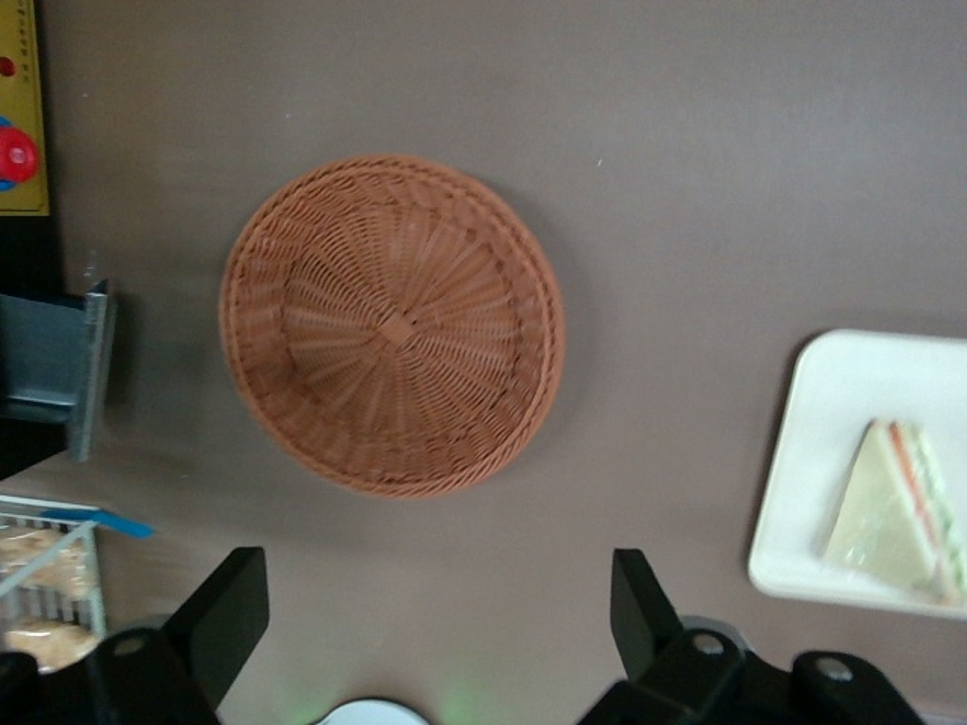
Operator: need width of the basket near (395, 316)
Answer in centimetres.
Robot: 28.9 cm
